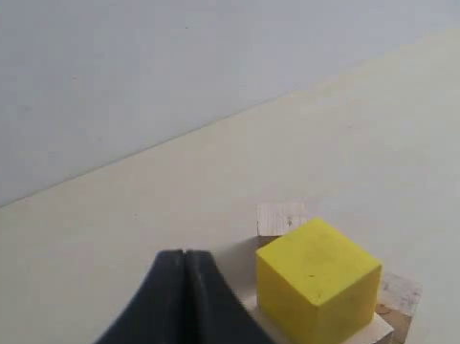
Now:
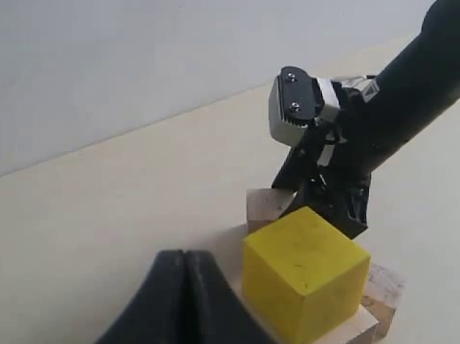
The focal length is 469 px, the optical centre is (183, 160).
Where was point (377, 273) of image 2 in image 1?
[391, 282]
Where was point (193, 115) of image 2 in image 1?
[201, 132]
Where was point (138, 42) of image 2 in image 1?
[144, 64]
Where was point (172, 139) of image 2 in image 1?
[182, 157]
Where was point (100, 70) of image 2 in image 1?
[109, 92]
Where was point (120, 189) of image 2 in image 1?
[132, 208]
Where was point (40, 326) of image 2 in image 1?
out of view
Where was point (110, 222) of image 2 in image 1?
[124, 241]
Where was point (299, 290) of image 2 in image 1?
[313, 301]
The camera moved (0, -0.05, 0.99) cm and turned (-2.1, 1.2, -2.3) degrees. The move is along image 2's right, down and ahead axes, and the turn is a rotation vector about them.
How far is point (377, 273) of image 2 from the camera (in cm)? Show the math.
Match in image 1: (391, 282)
Lens distortion: small
Without the rotation = (391, 282) rotated by (2.1, -1.2, 2.3) degrees = (373, 271)
Parallax in x = 373 - 377 = -4 px, too small to triangulate
Estimated depth ≈ 41.8 cm
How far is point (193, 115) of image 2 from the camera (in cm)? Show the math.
Match in image 1: (201, 132)
Lens distortion: small
Without the rotation = (201, 132) rotated by (2.1, -1.2, 2.3) degrees = (193, 115)
Parallax in x = 193 - 193 = 0 px, too small to triangulate
Estimated depth ≈ 71.7 cm
